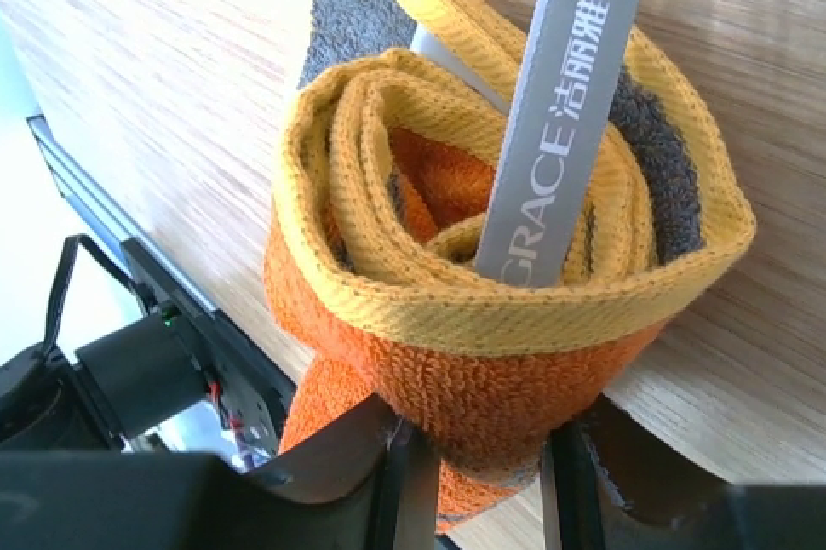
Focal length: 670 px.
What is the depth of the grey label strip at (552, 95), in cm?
8.5
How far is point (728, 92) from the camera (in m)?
0.096
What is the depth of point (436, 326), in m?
0.079
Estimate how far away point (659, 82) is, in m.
0.094
